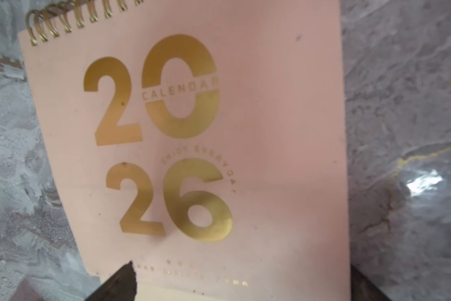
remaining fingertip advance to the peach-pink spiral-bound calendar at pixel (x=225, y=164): 1.1 in
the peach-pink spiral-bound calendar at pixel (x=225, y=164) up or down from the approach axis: up
